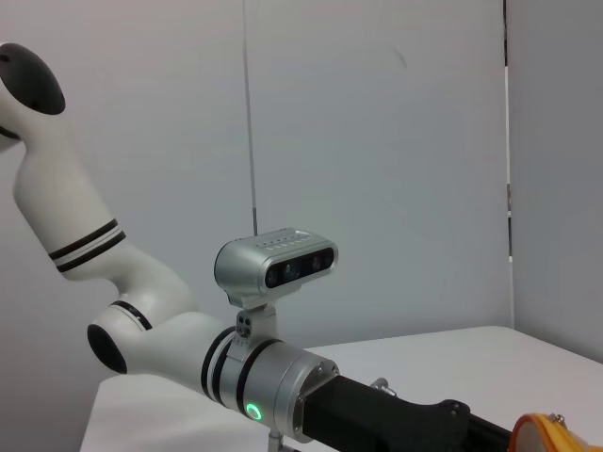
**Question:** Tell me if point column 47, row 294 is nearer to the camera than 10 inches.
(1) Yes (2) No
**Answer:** 2

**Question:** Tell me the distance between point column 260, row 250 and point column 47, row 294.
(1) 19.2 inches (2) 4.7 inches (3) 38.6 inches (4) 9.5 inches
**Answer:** 1

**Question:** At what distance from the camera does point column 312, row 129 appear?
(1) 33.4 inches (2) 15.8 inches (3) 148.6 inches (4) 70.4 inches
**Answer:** 1

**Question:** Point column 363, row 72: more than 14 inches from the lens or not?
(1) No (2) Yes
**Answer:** 2

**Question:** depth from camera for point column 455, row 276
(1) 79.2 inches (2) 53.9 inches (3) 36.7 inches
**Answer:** 3

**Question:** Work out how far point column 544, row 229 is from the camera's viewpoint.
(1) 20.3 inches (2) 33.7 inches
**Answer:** 2

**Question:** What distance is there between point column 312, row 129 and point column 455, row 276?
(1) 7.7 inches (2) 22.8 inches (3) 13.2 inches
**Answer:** 3

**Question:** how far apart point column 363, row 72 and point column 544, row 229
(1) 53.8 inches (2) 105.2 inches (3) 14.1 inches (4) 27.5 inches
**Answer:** 3

